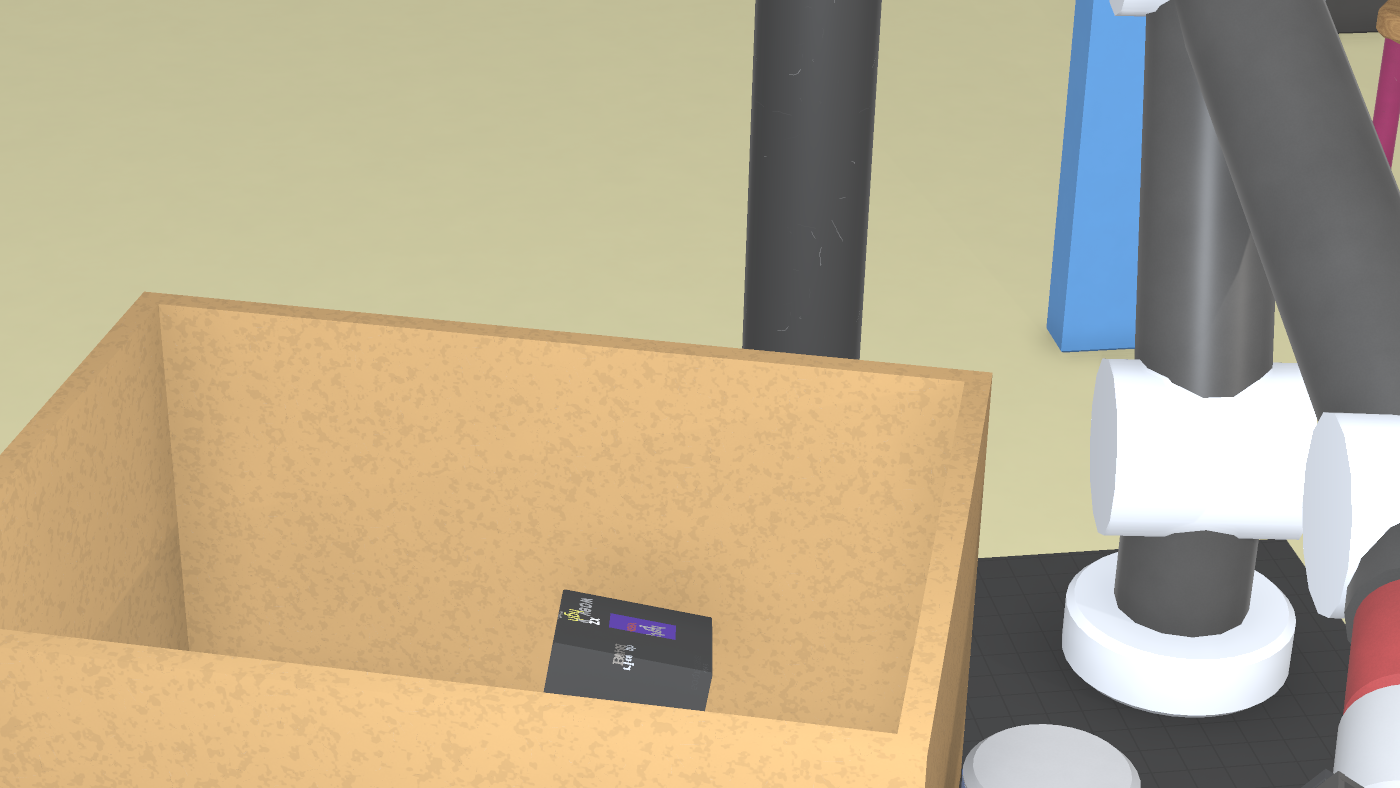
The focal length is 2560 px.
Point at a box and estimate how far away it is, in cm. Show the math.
Position in the image: (630, 653)
Opposite edges: (553, 640), (712, 670)
Span in pixels = √((712 − 553)² + (670 − 640)²) = 162 px
Physical span ≈ 7.1 cm
Distance = focal length × physical span / span in pixels = 2560 × 7.1 / 162 = 112.2 cm
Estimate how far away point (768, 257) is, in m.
1.20
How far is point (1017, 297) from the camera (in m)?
3.21
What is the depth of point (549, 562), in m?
1.22
